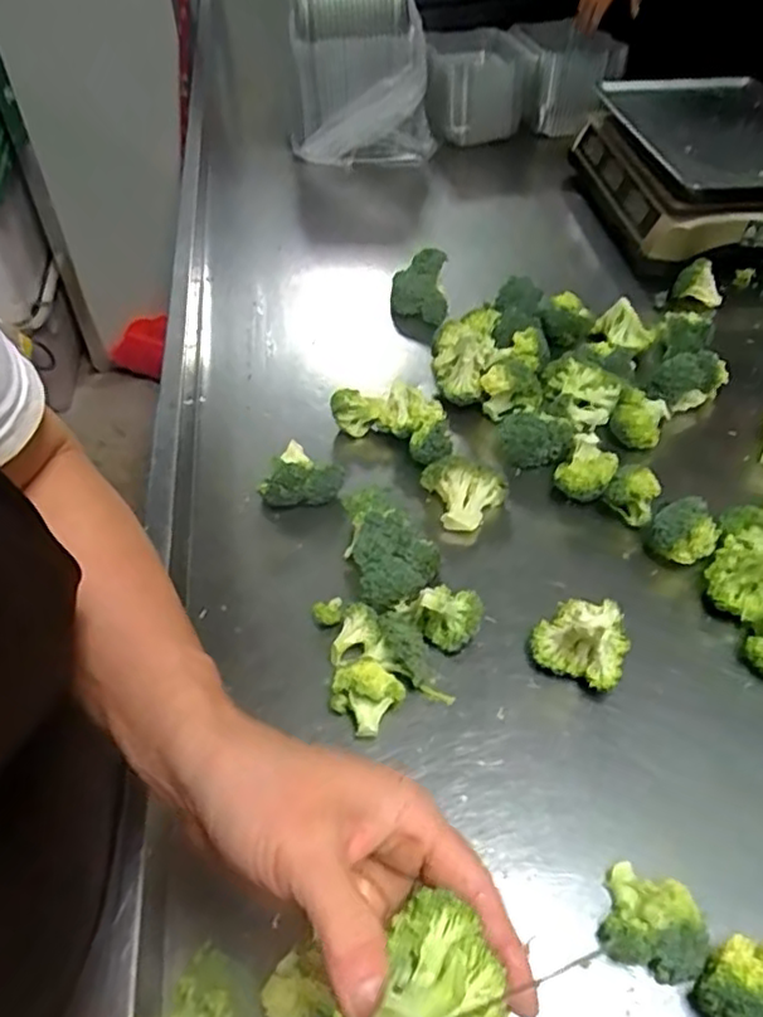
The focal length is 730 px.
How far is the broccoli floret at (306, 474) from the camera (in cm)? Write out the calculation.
Edges: (273, 461), (336, 498)
Real span: about 6.2 cm
Span in the image = sqrt((336 - 273)^2 + (498 - 461)^2) = 73 px
Depth = focal length * real span / span in the image = 730 * 6.2 / 73 = 62.0 cm
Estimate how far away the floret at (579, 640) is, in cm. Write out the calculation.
Edges: (528, 645), (630, 645)
Real span: about 7.0 cm
Span in the image = 630 - 528 = 102 px
Depth = focal length * real span / span in the image = 730 * 7.0 / 102 = 50.1 cm
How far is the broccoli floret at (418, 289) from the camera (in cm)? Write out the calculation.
Edges: (432, 247), (433, 330)
Real span: about 9.1 cm
Span in the image = sqrt((433 - 432)^2 + (330 - 247)^2) = 83 px
Depth = focal length * real span / span in the image = 730 * 9.1 / 83 = 80.0 cm
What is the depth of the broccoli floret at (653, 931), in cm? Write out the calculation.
Edges: (615, 863), (692, 981)
Real span: about 7.6 cm
Span in the image = sqrt((692 - 615)^2 + (981 - 863)^2) = 141 px
Depth = focal length * real span / span in the image = 730 * 7.6 / 141 = 39.3 cm
